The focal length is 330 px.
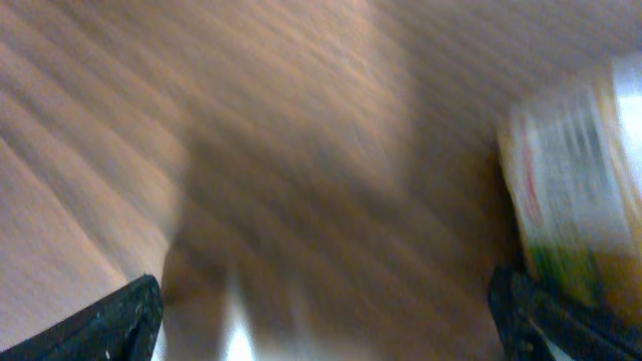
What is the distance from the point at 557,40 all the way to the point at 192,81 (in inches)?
4.51

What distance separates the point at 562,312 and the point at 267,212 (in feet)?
0.247

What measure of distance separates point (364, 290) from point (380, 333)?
0.044ft

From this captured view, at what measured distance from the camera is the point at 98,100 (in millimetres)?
101

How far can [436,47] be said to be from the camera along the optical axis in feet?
0.330

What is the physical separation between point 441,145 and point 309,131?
0.133 feet

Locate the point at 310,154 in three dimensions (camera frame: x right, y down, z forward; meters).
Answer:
(-0.002, -0.007, 0.099)

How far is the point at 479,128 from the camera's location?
0.324 ft

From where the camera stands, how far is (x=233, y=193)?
3.89 inches

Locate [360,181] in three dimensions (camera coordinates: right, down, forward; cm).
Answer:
(1.3, 0.1, 9.9)

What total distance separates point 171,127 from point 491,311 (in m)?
0.111

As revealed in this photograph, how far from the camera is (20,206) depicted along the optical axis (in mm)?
100

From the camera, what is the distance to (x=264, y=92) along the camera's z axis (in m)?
0.101

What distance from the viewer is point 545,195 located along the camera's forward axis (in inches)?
3.39

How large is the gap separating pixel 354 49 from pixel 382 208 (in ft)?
0.163

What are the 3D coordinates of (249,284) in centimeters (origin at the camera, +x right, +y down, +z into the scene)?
(-2.1, 3.2, 9.7)

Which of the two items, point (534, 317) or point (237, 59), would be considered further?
point (237, 59)

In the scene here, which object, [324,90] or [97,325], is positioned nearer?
[97,325]

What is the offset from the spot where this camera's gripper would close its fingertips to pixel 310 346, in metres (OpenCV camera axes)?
(-0.002, 0.015, 0.001)

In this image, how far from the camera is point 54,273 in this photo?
9.8cm

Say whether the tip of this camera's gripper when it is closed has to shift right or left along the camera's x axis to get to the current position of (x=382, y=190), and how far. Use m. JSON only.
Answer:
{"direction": "right", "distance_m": 0.020}

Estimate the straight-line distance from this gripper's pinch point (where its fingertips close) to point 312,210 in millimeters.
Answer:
26

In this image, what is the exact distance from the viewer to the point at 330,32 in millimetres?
102
